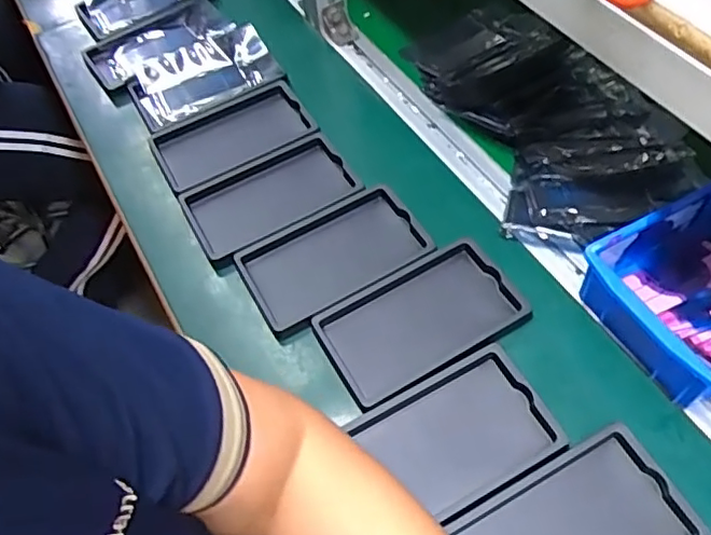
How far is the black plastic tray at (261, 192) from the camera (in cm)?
61.2
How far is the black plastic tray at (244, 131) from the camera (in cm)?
65.8
